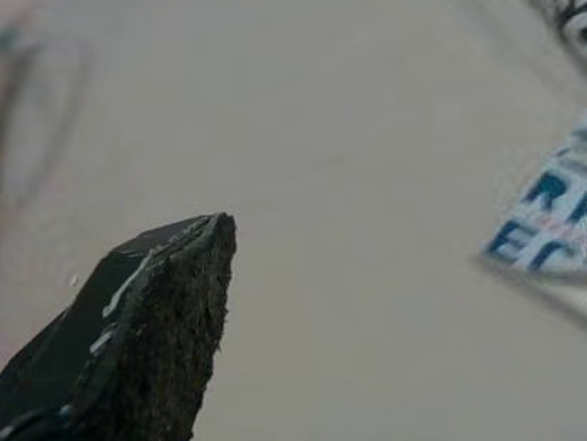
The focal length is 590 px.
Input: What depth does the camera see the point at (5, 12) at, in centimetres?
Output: 55
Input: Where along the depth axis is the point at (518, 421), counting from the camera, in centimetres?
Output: 37
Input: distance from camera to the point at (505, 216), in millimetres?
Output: 444
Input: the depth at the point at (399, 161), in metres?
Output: 0.50
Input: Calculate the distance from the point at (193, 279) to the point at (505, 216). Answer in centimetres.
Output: 40
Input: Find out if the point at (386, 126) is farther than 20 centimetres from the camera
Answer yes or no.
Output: Yes
